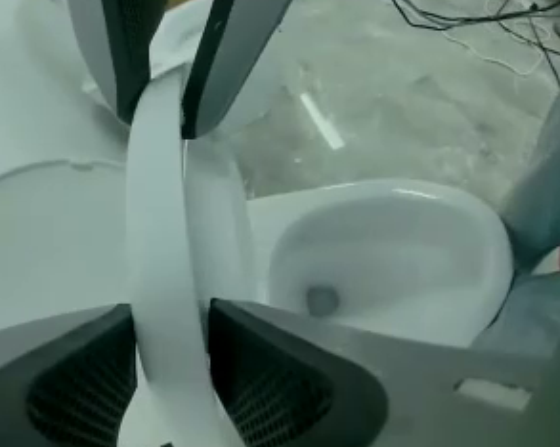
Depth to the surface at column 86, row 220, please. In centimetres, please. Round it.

29

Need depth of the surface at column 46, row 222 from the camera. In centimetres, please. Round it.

24

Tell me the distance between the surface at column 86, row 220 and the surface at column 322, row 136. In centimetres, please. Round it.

89

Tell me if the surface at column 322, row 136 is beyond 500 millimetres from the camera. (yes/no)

Yes.

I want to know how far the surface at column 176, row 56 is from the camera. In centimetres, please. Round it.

73

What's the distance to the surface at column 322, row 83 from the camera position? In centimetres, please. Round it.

111

